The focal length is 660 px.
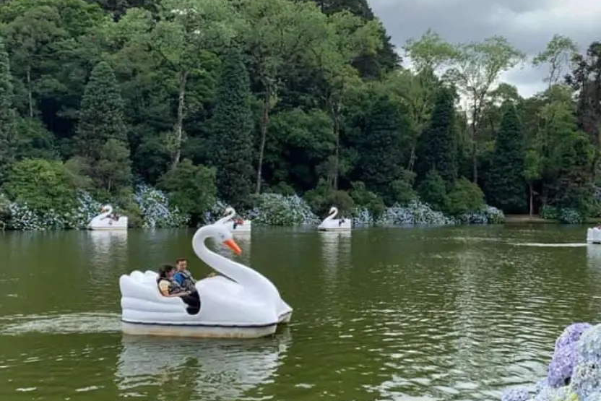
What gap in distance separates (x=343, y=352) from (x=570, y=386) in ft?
22.1

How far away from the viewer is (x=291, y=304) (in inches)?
525

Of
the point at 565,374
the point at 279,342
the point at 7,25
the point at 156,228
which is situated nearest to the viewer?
the point at 565,374

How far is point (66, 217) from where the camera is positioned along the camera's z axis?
36.8 meters

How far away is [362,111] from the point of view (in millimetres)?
53677

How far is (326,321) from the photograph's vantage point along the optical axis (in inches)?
458

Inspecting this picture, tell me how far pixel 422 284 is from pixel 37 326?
900 centimetres

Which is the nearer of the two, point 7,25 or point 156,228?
point 156,228

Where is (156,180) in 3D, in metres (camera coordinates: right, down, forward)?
(-9.56, -1.30, 45.12)

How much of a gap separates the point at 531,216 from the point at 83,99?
3835 cm

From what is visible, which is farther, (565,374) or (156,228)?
(156,228)

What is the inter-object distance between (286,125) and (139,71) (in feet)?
36.2

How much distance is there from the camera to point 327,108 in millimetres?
53592

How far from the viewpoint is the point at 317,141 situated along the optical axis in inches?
1963

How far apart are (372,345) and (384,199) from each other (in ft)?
141

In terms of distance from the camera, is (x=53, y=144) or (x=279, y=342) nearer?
(x=279, y=342)

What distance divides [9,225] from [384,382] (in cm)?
3164

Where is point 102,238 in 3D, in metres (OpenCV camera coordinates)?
(-8.68, 1.65, 29.94)

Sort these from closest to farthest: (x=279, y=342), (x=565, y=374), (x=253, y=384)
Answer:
(x=565, y=374), (x=253, y=384), (x=279, y=342)

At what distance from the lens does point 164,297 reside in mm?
10305

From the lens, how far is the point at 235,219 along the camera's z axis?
33.6 meters

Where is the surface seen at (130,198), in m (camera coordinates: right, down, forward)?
(-10.00, -0.13, 40.10)

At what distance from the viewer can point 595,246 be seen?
2812 cm
